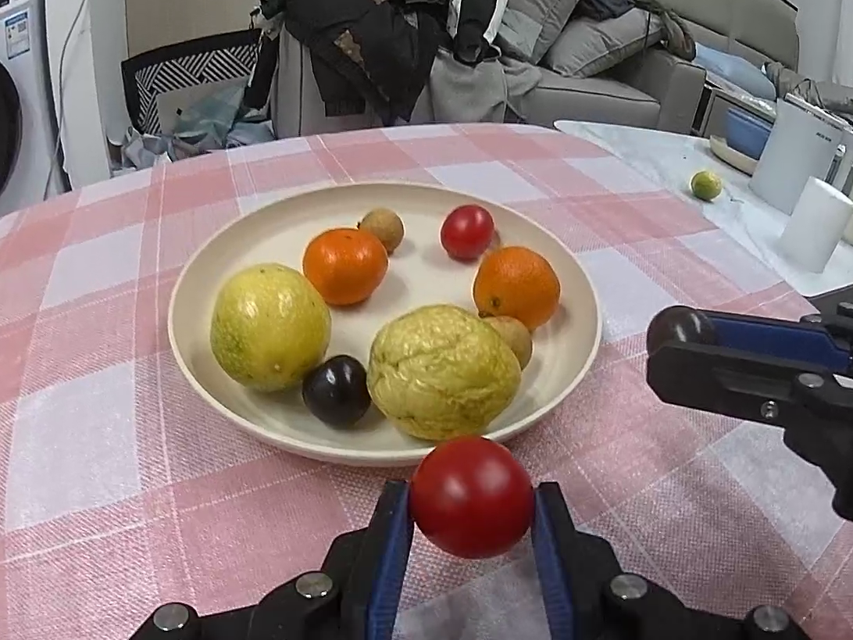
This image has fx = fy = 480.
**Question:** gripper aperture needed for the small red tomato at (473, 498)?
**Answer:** 28 millimetres, roughly.

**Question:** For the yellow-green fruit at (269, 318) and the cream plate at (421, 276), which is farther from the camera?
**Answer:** The cream plate is the farther one.

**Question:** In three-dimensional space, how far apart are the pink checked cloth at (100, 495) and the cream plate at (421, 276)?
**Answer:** I'd say 186 millimetres.

